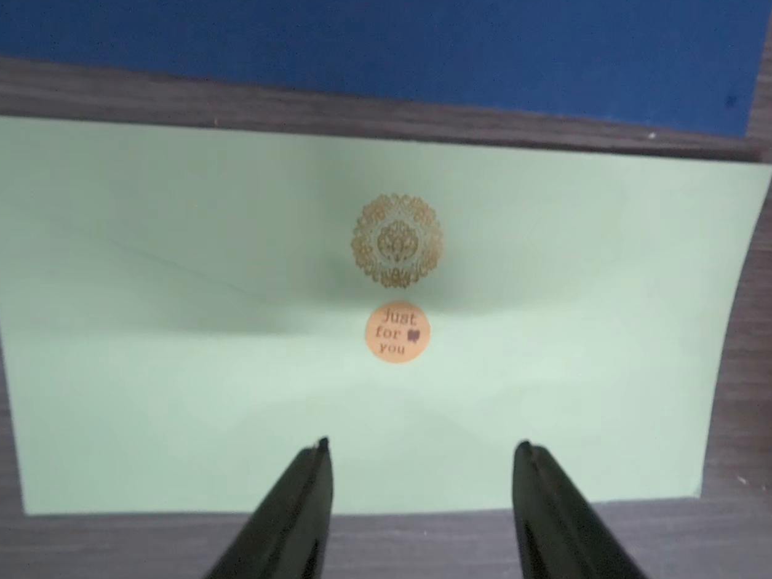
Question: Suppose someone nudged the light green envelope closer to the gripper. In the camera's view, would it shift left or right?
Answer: Right

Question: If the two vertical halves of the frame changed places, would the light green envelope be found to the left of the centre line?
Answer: No

